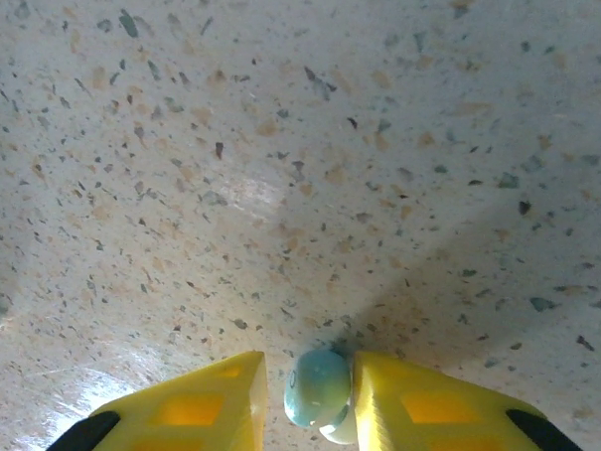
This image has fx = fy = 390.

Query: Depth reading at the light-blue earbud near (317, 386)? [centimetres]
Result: About 8.9 cm
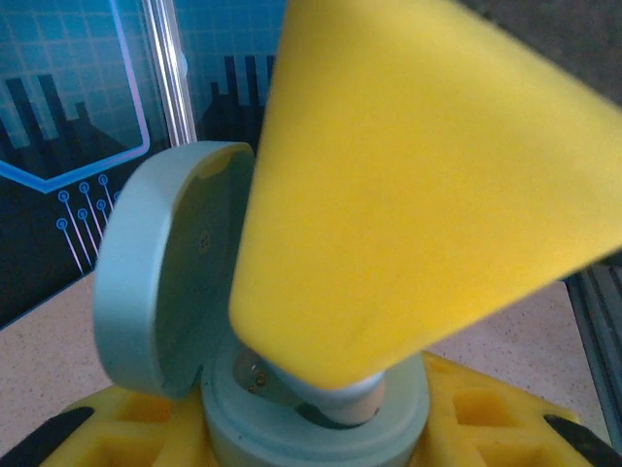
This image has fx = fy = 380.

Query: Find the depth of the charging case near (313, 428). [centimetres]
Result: About 5.2 cm
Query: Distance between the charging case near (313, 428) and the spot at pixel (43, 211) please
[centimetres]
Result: About 64.3 cm
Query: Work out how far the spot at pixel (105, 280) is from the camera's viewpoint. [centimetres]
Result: About 4.4 cm
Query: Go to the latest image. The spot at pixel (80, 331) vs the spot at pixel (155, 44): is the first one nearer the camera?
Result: Yes
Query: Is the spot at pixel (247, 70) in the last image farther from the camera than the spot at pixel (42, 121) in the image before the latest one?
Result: Yes
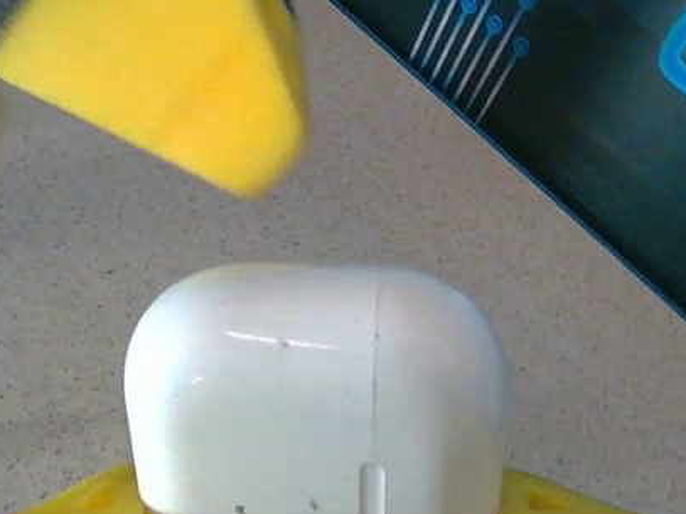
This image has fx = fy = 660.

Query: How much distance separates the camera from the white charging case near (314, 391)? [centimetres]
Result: About 6.5 cm
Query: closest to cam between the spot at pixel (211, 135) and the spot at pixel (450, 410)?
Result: The spot at pixel (450, 410)
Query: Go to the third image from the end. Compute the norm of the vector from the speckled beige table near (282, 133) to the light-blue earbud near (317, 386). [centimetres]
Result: About 5.7 cm
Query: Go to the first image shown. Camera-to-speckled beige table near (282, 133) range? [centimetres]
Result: About 7.6 cm
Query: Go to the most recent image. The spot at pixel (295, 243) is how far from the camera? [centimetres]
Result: About 51.2 cm
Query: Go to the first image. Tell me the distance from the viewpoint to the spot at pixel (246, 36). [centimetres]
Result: About 7.0 cm
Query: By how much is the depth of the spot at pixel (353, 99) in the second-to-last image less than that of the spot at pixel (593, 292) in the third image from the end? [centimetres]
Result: 4.3 cm
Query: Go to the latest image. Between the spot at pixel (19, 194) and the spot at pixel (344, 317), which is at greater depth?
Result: The spot at pixel (19, 194)
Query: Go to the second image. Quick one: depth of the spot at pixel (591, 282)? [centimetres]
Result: About 53.8 cm
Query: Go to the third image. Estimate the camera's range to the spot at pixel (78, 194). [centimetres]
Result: About 48.2 cm
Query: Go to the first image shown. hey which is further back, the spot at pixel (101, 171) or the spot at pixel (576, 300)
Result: The spot at pixel (101, 171)
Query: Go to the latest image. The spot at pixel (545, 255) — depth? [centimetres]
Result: About 59.0 cm
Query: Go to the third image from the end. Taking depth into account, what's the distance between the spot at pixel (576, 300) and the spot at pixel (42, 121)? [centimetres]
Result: About 12.4 cm
